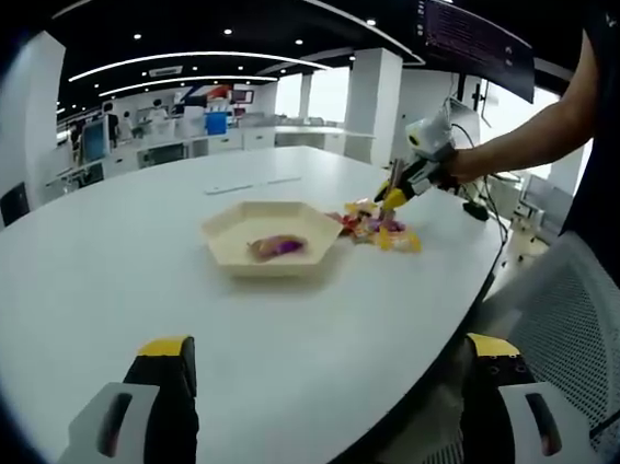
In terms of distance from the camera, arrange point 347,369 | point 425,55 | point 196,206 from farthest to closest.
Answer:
point 425,55, point 196,206, point 347,369

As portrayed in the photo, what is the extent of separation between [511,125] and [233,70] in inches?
281.52

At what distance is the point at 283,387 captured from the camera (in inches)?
6.51

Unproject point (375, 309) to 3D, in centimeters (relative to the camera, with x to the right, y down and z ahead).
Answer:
(7.6, 9.1, 25.6)

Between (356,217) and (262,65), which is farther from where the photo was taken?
(262,65)

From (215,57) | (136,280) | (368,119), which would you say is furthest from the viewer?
(215,57)

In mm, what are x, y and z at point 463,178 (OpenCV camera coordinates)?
(284, -103, 355)

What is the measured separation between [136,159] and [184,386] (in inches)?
100.07

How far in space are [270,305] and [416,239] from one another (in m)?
0.28

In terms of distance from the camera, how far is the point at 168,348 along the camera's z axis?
0.275 feet

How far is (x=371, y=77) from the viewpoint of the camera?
3.59m

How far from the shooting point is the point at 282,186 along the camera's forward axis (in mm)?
639

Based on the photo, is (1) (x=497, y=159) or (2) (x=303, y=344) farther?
(1) (x=497, y=159)

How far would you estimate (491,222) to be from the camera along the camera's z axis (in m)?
0.54

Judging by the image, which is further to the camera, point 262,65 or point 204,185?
point 262,65

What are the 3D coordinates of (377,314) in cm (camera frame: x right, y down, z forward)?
(7.7, 9.6, 24.8)

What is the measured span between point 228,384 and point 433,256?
0.36 meters

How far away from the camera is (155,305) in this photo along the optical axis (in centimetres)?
22.7

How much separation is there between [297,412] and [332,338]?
88mm

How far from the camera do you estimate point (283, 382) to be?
0.17 m

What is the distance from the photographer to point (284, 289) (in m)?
0.28

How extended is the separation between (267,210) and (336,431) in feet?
1.23

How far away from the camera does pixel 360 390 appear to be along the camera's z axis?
165 mm
